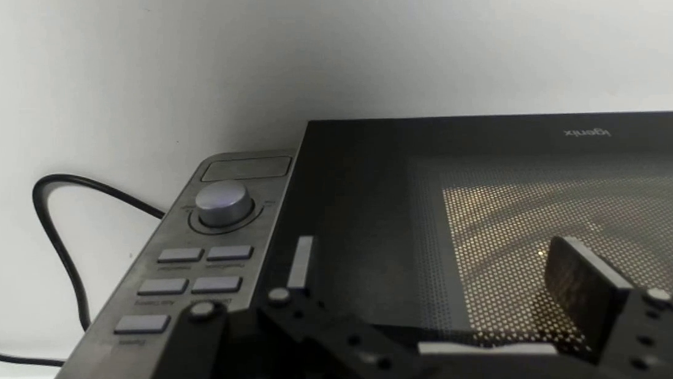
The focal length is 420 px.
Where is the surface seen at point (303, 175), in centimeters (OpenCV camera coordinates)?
(-1.9, -0.8, 24.7)

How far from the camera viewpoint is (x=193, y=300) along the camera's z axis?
0.194 m

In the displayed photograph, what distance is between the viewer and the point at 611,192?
0.681ft

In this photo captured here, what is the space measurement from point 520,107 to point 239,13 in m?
0.198

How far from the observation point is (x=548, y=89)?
281 mm

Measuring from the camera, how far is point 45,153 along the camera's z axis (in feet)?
1.131

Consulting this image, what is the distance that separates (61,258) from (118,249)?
2.32 inches

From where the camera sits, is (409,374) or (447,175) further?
(447,175)

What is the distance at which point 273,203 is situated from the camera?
9.89 inches

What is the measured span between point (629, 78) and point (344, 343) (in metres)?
0.285

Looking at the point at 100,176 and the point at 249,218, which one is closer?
the point at 249,218

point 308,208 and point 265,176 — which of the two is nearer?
point 308,208

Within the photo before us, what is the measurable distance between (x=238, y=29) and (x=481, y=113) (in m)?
0.174

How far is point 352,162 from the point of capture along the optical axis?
0.255 m

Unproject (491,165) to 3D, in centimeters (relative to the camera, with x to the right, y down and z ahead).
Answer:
(8.9, -1.3, 23.8)

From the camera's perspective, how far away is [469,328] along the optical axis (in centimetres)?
15.2

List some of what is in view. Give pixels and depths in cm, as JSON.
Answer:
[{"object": "door", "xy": [360, 201], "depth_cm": 22.1}]

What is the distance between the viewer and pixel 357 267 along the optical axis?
0.182 metres
